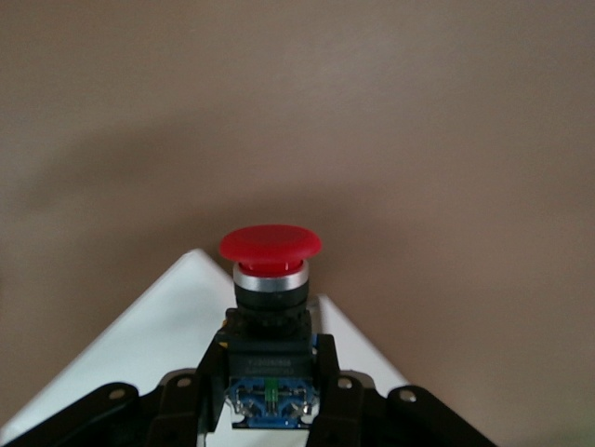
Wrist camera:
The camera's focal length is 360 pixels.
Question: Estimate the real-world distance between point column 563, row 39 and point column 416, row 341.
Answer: 38.9 cm

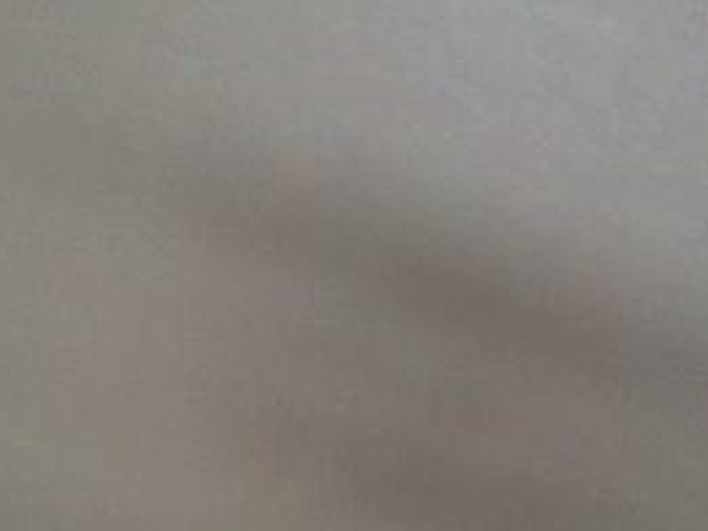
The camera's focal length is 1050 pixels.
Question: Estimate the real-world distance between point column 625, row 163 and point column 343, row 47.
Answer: 13.9 cm

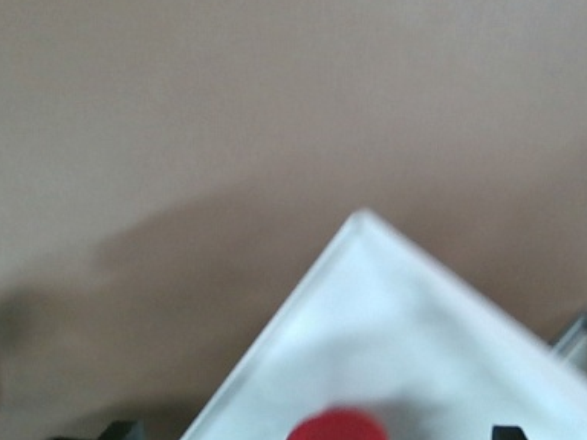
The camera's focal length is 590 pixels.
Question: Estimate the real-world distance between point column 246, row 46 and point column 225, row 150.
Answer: 6.5 cm

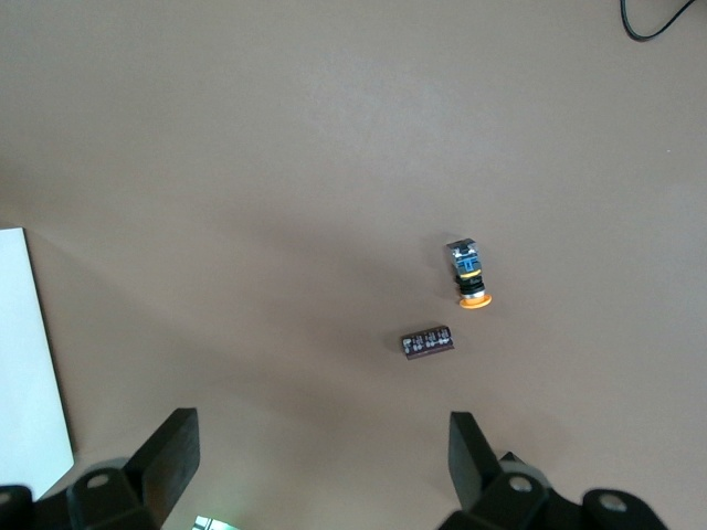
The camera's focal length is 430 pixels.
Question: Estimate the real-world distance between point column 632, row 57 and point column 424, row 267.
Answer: 33.1 cm

